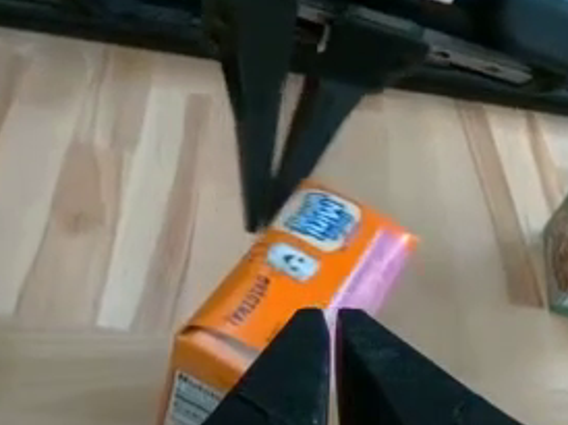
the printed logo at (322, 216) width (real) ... 21 millimetres
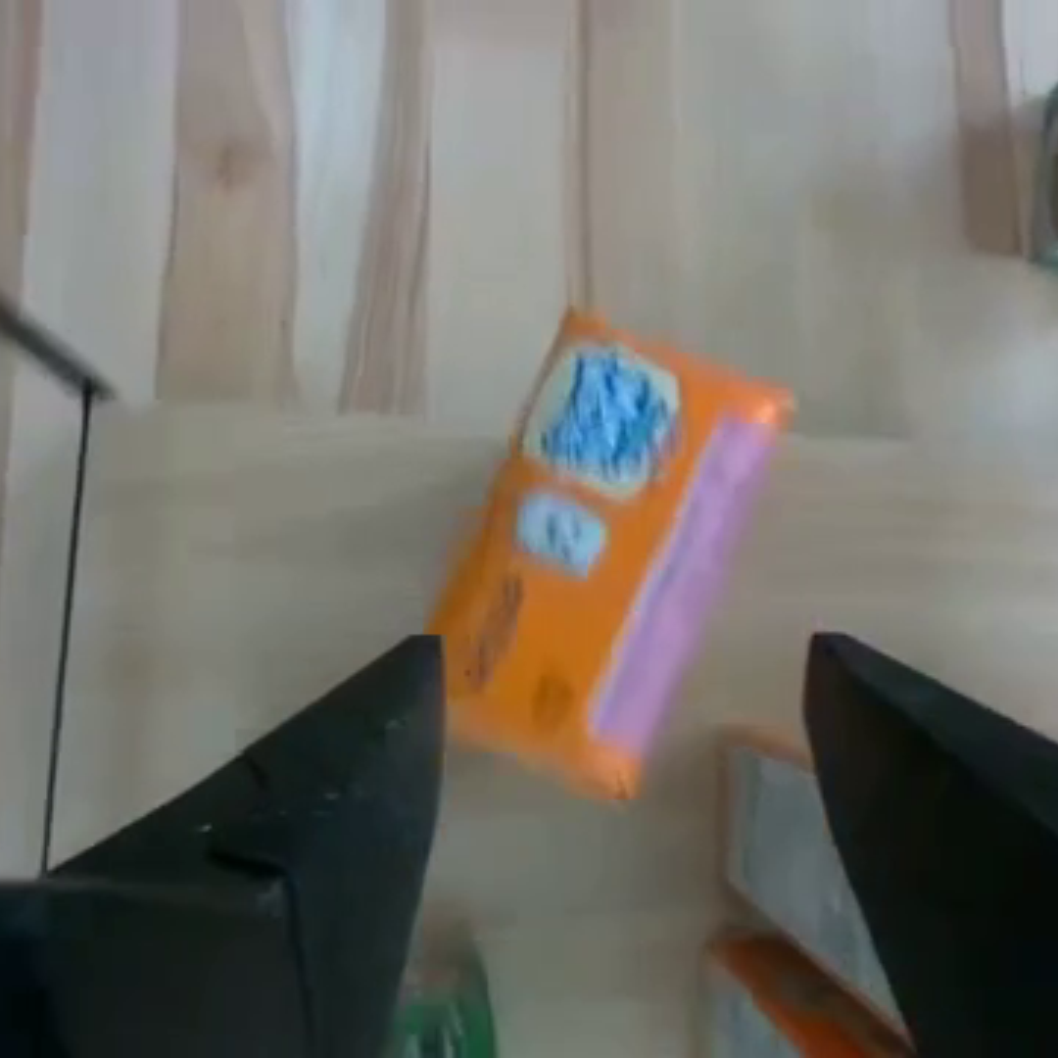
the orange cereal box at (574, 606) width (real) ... 38 millimetres
